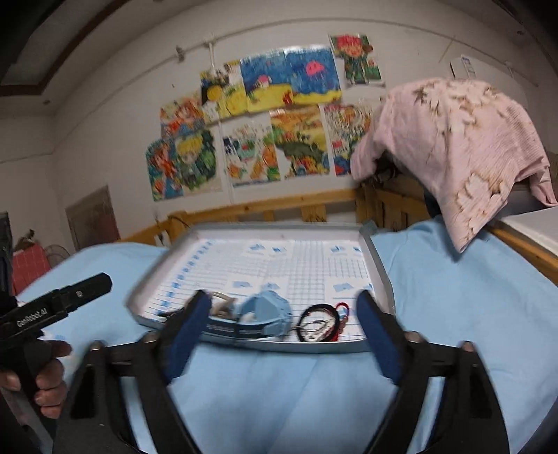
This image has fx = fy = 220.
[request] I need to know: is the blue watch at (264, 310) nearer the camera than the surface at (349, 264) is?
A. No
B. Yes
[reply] B
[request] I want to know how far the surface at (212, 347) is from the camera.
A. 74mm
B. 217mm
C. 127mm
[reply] B
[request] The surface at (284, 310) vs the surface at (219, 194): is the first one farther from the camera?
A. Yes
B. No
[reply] B
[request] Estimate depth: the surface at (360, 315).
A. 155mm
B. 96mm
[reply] B
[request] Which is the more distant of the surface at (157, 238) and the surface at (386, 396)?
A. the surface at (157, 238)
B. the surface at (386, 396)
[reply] A
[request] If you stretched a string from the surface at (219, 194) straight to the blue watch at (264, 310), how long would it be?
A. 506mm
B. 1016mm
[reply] B
